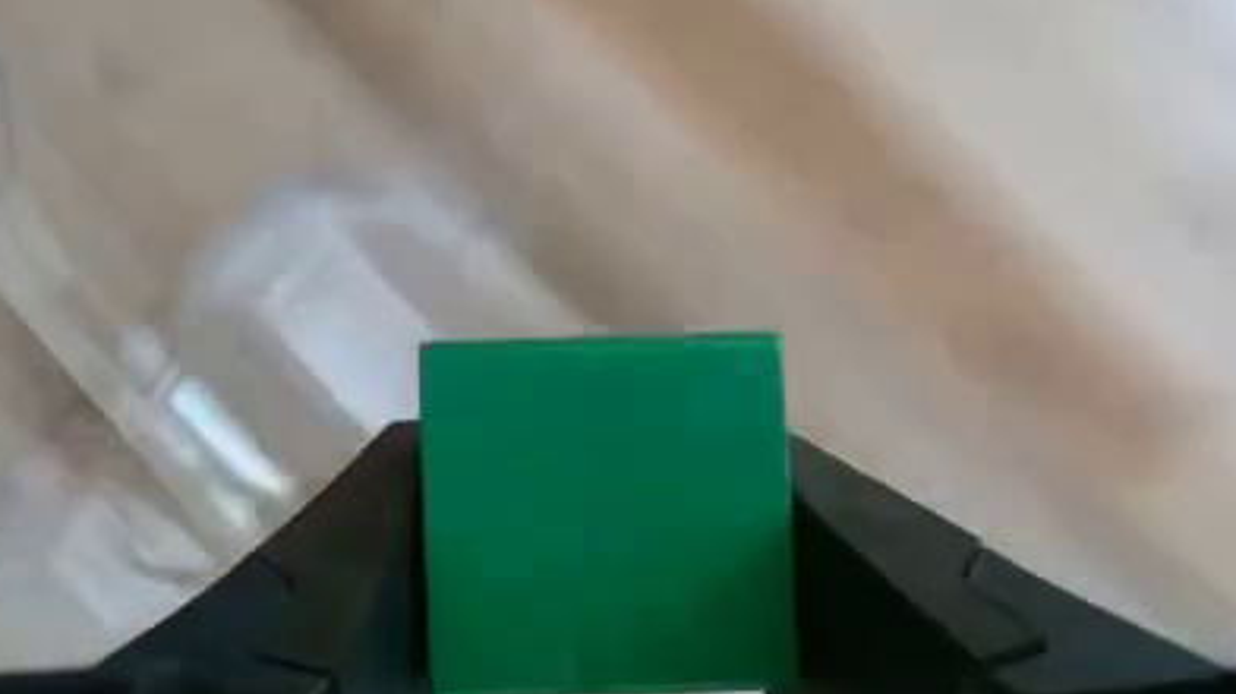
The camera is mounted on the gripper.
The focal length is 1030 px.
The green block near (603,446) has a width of 1.2 inches.
